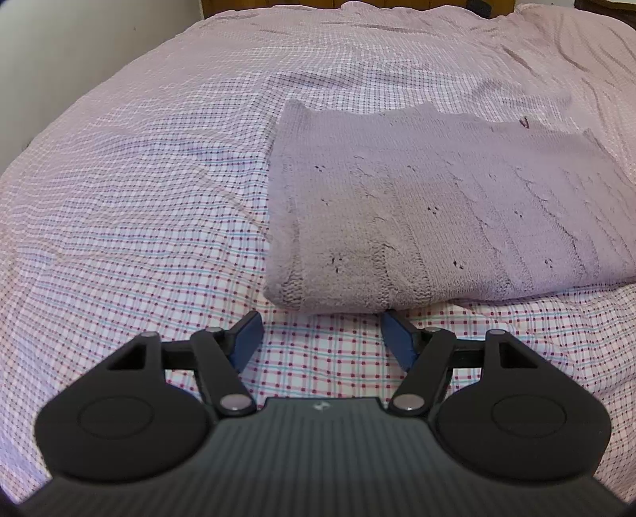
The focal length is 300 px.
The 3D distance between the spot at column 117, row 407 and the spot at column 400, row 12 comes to 1405 mm.
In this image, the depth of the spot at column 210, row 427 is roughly 52 mm.
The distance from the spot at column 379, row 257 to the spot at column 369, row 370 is 62 mm.
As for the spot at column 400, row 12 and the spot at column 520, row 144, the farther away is the spot at column 400, row 12.
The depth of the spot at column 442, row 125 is 284 mm.
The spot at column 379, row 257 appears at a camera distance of 161 mm.
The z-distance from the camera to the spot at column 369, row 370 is 137 mm.
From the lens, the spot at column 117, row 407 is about 49 mm away.
